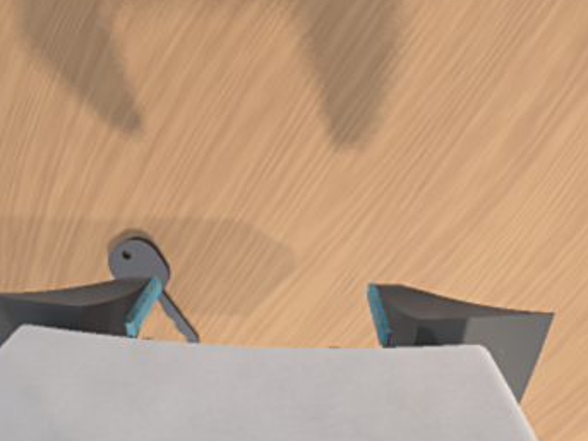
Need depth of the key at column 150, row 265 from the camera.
approx. 154 millimetres
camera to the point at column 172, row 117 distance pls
approx. 136 millimetres
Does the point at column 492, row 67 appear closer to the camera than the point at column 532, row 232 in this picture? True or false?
true
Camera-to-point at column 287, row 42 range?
approx. 125 millimetres
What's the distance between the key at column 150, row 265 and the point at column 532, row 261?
approx. 151 millimetres
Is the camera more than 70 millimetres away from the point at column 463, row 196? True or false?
true
